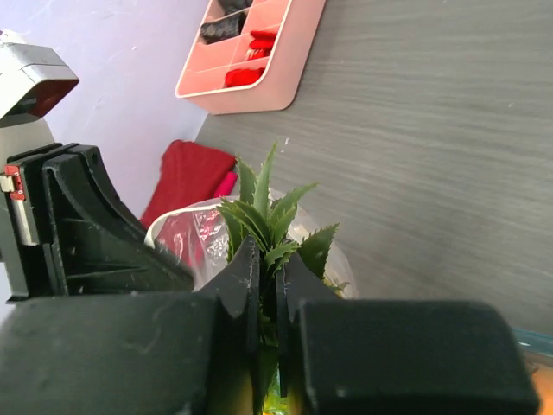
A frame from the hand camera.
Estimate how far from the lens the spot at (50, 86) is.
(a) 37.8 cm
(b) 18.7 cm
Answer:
b
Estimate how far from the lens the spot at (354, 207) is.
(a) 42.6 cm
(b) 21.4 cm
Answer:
a
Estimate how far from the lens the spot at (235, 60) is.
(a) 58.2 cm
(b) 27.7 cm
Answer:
a
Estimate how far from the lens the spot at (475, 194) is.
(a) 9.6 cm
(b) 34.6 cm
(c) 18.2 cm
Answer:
b
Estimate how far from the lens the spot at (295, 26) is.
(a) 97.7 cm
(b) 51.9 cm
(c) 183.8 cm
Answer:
b
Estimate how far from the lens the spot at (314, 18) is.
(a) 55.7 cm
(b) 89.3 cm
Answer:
a
